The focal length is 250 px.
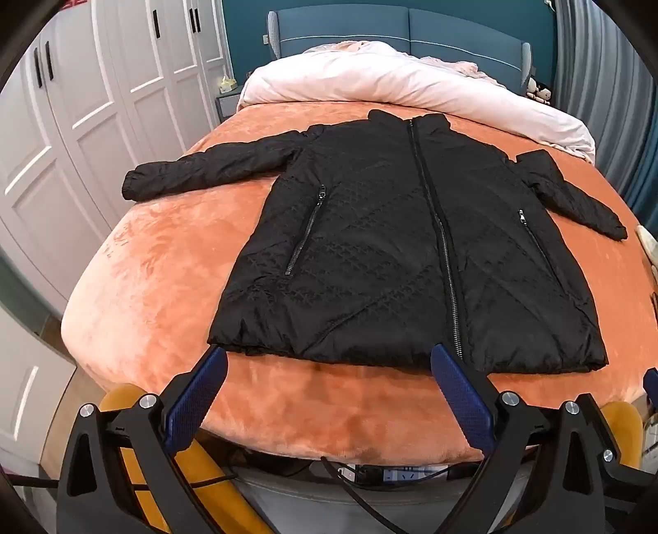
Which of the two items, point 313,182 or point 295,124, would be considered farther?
point 295,124

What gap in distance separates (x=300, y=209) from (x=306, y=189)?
0.184ft

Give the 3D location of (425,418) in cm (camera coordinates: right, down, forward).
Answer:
(8.9, 13.2, 19.9)

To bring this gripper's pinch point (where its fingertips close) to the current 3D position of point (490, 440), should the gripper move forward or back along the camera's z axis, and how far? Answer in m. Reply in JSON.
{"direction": "back", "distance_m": 0.076}

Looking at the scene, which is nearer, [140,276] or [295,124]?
[140,276]

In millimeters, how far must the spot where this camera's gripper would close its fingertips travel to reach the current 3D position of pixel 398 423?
137

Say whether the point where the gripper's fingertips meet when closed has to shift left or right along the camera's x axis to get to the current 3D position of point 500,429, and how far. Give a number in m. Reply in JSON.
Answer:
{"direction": "right", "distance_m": 0.054}

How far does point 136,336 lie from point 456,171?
1.955 feet

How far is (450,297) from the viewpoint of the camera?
257 mm

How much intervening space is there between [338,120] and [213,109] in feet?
4.765

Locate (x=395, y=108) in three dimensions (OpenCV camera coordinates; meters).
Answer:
(0.246, -0.630, 0.778)

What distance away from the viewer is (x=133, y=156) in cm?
90.5

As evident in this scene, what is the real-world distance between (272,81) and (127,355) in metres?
1.133

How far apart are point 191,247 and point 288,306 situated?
213 mm

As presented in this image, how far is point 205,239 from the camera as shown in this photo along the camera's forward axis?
0.359 m

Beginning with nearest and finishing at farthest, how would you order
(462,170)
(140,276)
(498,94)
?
(140,276)
(462,170)
(498,94)

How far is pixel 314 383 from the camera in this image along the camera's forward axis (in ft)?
0.760

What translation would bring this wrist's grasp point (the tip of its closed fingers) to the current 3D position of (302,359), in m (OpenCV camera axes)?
(-0.026, 0.044, 0.106)

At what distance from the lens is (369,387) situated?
225 mm

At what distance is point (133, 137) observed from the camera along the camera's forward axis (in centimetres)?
86.5

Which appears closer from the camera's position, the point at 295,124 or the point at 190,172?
the point at 190,172

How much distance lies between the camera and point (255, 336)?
239mm

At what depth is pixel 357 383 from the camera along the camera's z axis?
229mm

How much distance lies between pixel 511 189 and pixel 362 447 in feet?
1.616

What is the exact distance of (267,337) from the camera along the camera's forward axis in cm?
23.7

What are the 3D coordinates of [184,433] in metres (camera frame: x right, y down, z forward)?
(-0.049, 0.053, 0.064)

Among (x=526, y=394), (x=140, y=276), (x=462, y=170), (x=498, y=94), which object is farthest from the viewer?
(x=498, y=94)
